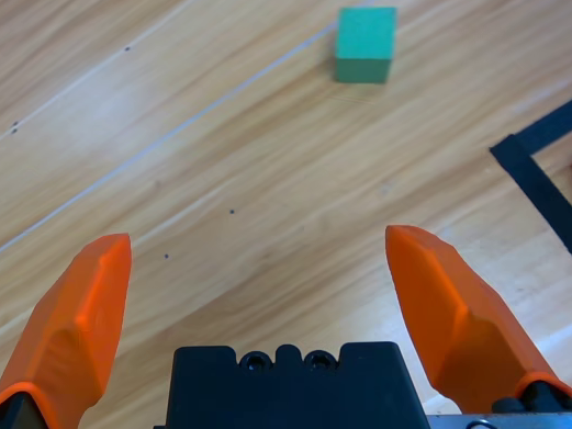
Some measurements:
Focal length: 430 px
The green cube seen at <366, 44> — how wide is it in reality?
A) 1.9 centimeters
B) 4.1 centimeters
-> B
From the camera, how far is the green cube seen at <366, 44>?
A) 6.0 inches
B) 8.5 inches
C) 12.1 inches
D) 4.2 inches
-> C
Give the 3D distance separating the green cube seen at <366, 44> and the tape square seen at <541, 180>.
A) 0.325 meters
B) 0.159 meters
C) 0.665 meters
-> B
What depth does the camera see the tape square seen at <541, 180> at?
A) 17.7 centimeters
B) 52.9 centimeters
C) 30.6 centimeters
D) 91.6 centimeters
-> C
